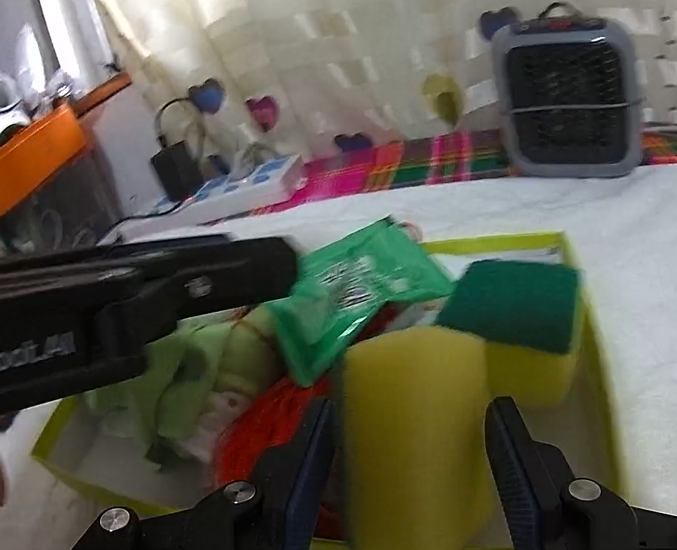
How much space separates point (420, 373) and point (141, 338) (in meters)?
0.061

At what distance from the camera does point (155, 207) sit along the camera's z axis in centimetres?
52.9

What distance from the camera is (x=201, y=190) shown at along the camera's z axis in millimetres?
505

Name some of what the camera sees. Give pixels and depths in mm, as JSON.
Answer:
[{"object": "green sachet", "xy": [364, 284], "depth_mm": 182}, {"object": "charger", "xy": [178, 172], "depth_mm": 487}, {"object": "grey fan heater", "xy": [571, 95], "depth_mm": 269}, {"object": "yellow sponge", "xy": [418, 448], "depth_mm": 88}]

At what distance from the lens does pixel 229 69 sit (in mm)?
481

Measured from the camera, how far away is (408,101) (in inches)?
17.96

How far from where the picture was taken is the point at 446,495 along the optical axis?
0.282 feet

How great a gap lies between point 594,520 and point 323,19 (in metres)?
0.474

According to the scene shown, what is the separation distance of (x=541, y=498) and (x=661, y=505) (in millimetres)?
94

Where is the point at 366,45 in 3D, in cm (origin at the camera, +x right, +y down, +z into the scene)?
(2.2, -24.9, 42.2)

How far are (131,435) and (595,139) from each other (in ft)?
1.222

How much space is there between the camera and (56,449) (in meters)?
0.198

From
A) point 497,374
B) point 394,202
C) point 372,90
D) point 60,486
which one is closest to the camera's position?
point 497,374

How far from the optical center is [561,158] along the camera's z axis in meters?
0.298

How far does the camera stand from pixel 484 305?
146 millimetres

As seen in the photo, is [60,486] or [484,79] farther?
[484,79]

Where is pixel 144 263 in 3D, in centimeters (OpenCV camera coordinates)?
(-4.3, -0.3, 8.8)

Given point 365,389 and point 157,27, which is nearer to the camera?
point 365,389
